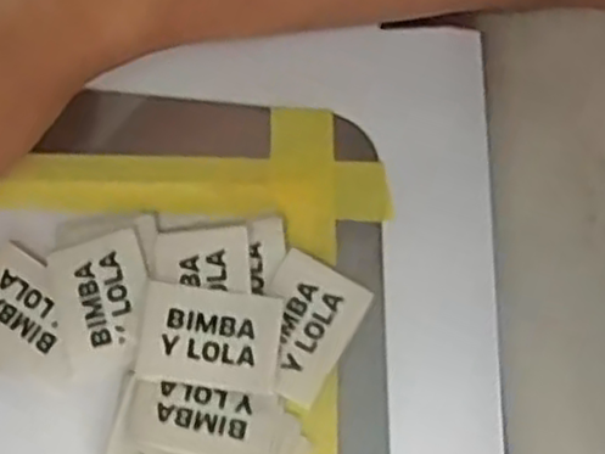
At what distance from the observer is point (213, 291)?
0.307 metres

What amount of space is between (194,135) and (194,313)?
77mm

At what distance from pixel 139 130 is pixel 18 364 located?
103 millimetres

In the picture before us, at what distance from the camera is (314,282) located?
12.37 inches

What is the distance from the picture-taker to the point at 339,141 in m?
0.343

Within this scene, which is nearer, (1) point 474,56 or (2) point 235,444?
(2) point 235,444

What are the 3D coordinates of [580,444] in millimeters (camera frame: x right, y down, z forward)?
(98, 78, 323)

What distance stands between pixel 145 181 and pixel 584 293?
0.173 m

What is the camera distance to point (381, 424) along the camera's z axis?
0.304 meters

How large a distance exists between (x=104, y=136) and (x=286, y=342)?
0.364ft

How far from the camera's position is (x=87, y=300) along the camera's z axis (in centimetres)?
30.6

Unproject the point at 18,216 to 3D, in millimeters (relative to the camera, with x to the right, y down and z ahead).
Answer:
(-109, -4, 325)

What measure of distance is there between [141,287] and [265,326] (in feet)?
0.153

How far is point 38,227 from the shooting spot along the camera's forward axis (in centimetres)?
32.4

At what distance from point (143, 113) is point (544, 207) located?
0.164 m

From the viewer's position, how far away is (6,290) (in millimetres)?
309

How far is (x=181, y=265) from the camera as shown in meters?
0.311

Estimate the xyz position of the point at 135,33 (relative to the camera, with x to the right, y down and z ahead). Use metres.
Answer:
(-0.058, -0.067, 0.296)

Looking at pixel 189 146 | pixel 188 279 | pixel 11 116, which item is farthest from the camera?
pixel 189 146

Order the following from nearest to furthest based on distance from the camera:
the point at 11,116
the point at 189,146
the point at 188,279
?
the point at 11,116 → the point at 188,279 → the point at 189,146

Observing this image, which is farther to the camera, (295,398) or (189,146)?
(189,146)

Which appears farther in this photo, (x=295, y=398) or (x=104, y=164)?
(x=104, y=164)

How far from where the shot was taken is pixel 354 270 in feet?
1.050
